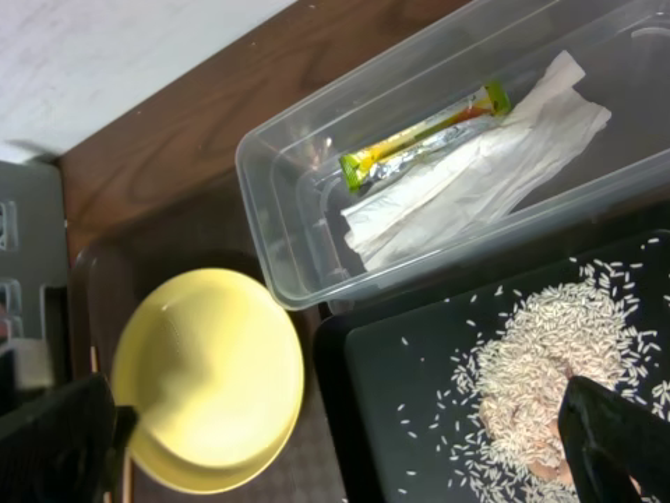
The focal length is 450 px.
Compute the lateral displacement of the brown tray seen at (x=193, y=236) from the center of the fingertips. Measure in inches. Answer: 5.6 inches to the left to line up with the brown tray seen at (x=193, y=236).
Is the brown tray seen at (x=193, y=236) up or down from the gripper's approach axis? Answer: To aim directly at the brown tray seen at (x=193, y=236), the end effector must shift, in its own frame, down.
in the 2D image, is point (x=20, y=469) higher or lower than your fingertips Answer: Point (x=20, y=469) is lower in the 2D image.
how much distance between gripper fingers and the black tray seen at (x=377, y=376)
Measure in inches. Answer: I'd put it at 10.8 inches.
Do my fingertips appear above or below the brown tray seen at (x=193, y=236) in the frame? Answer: The fingertips appear below the brown tray seen at (x=193, y=236) in the frame.
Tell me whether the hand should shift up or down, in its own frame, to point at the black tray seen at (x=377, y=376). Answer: For pointing at the black tray seen at (x=377, y=376), the required vertical shift in the gripper's own frame is down.
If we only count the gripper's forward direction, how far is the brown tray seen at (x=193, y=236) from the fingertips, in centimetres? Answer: 34.9 centimetres or so.
